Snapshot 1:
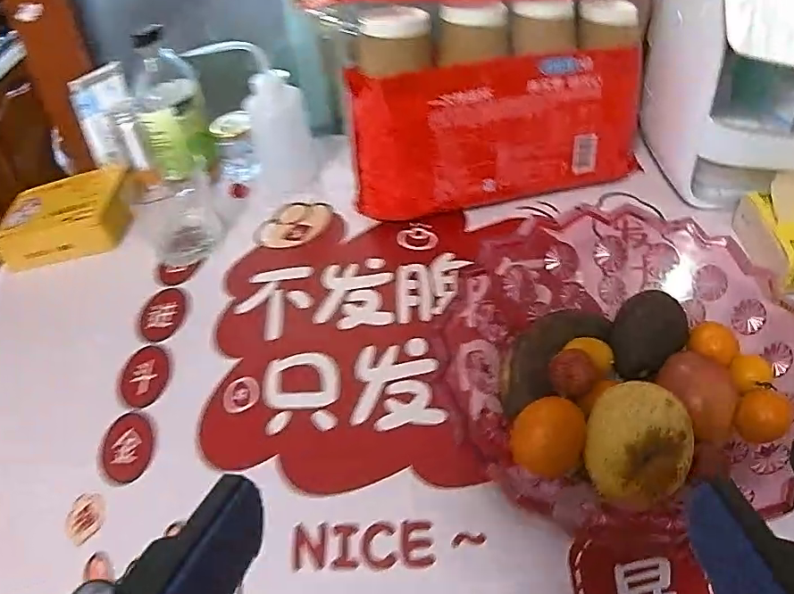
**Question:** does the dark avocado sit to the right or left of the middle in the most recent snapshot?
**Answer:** Right.

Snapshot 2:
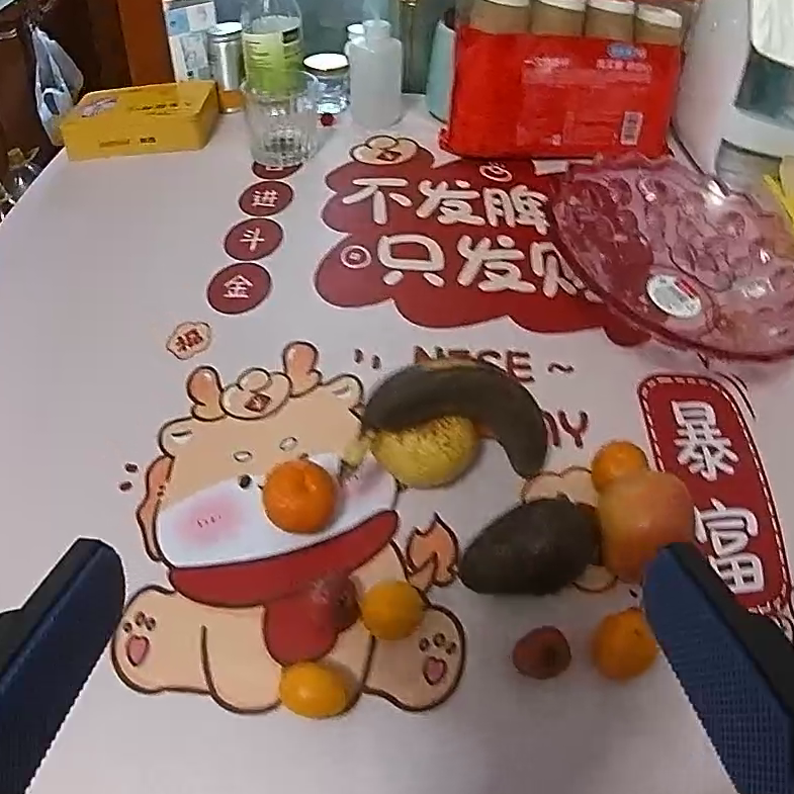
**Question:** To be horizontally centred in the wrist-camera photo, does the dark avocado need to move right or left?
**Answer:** Left.

